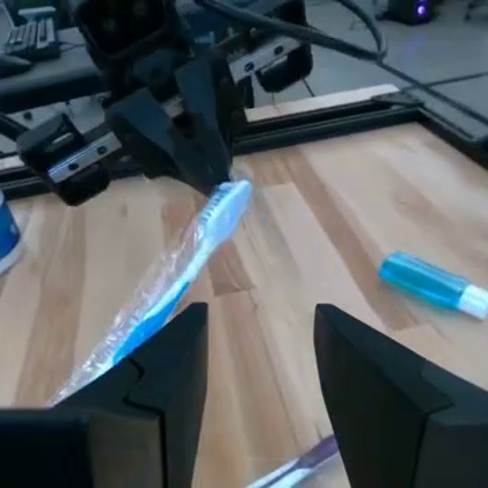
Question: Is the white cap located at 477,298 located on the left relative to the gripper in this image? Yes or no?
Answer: No

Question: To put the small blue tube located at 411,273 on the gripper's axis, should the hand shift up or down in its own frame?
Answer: down

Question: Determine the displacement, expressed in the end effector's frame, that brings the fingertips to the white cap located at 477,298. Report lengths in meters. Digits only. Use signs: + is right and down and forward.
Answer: 0.196, 0.107, 0.219

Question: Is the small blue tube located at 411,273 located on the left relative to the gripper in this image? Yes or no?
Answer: No

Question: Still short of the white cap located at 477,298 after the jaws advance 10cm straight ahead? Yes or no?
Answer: Yes

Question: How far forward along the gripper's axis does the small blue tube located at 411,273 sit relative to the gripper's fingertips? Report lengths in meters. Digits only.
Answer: 0.258

